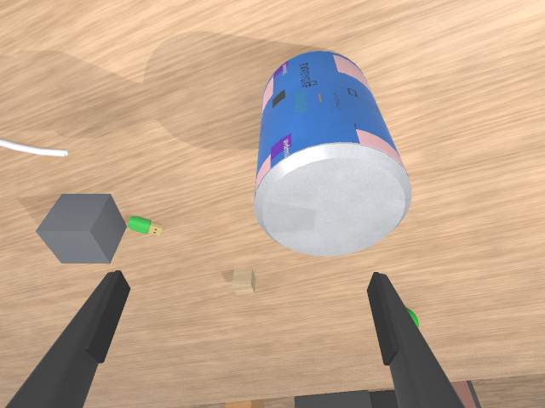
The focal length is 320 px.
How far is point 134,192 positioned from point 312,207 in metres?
0.206

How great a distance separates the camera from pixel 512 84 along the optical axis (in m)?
0.220

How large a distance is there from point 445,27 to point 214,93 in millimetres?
152

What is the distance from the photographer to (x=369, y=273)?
0.381 metres

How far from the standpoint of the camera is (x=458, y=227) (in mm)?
322

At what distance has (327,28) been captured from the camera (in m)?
0.197

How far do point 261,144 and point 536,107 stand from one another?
206mm

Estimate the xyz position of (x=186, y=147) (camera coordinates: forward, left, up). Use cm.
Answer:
(26.0, 6.9, 4.5)

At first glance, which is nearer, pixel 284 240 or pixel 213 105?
pixel 284 240

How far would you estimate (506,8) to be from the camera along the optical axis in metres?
0.188

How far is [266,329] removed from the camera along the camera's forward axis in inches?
19.31

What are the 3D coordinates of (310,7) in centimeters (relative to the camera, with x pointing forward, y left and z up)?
(18.9, -2.2, 11.5)

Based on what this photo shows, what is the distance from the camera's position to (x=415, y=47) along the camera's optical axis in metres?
0.204

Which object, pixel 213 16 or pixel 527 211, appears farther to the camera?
pixel 527 211

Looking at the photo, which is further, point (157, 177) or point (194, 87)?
point (157, 177)

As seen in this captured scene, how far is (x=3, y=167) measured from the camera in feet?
0.912

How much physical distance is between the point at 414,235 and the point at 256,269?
176mm

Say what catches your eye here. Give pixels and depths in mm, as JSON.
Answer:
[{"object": "can", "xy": [326, 160], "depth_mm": 131}, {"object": "plug", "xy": [144, 225], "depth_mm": 314}, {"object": "block", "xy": [243, 281], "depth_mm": 366}, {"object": "cube", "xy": [83, 229], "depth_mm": 267}]
